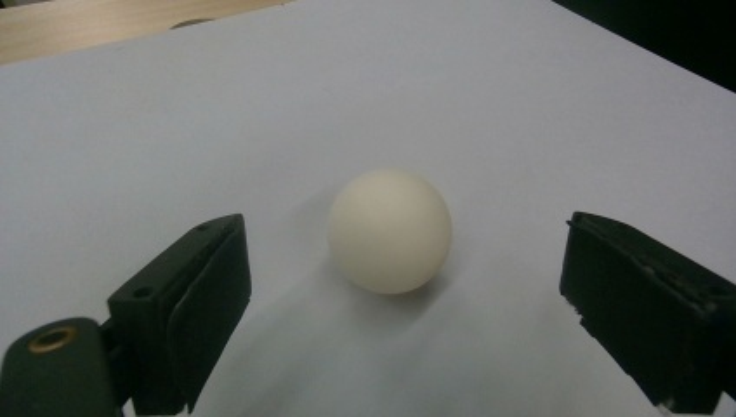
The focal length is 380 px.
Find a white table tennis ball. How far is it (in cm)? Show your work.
Pixel: (389, 235)
Opposite edges: (389, 169), (389, 292)
Apparent span = 292 - 169 = 123 px
Actual span ~ 3.7 cm
Depth = focal length * actual span / apparent span = 380 * 3.7 / 123 = 11.4 cm
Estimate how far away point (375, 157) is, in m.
0.171
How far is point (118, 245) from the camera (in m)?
0.128
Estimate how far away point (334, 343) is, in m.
0.119
